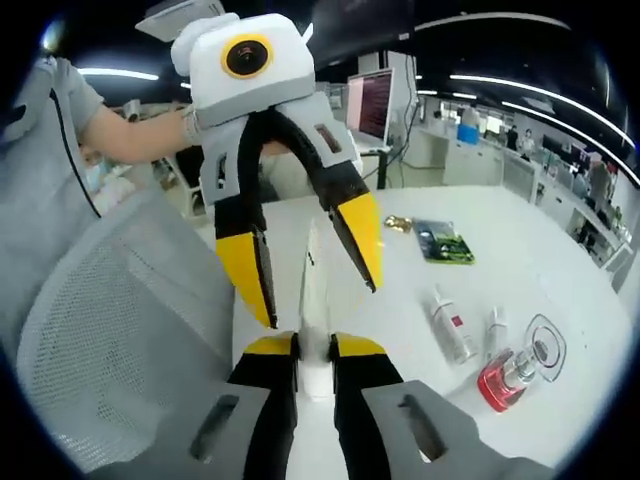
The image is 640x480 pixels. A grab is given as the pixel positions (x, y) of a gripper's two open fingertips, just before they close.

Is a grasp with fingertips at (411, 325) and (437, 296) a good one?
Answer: No

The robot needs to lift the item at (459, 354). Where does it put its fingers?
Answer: [[428, 340], [467, 325]]

